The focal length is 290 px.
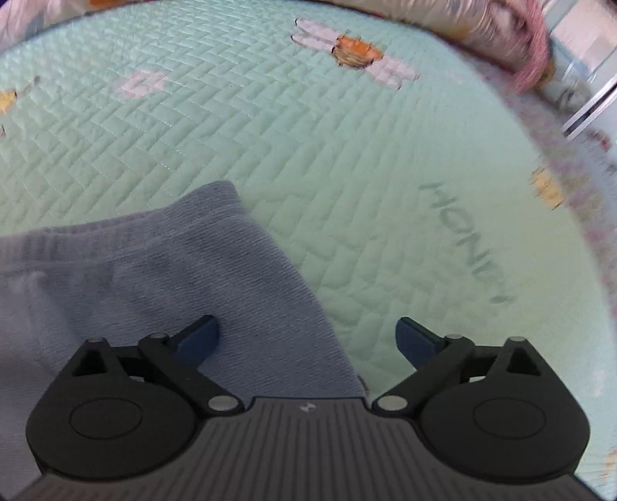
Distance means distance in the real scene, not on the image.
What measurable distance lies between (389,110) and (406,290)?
0.190 metres

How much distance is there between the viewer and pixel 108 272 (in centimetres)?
10.4

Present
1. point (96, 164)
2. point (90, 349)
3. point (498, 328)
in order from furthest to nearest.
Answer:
point (498, 328), point (96, 164), point (90, 349)

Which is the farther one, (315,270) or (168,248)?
(315,270)

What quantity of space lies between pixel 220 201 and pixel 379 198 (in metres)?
0.118

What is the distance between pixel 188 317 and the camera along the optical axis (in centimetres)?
11.1

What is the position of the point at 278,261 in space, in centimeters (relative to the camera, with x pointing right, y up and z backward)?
(-1.4, -0.4, -12.7)

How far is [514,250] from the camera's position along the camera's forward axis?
0.238m

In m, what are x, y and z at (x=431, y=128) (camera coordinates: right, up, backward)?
(0.130, 0.135, -0.271)

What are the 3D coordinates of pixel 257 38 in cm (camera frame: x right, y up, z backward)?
(-6.0, 24.0, -25.1)

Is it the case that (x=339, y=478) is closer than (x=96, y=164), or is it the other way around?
(x=339, y=478)

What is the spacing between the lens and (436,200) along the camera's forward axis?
0.731 ft

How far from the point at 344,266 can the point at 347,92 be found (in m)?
0.185

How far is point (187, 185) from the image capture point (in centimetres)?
15.9

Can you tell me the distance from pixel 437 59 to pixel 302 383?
555 millimetres

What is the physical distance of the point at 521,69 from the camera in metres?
0.589

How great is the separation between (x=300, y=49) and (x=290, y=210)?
0.734 feet

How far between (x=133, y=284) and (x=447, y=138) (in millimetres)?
317

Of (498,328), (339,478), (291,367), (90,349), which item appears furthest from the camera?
(498,328)

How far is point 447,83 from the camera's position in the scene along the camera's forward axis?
359 mm

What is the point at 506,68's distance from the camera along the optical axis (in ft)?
2.143

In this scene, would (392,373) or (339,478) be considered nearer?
(339,478)

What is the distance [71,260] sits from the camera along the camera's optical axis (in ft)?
0.320
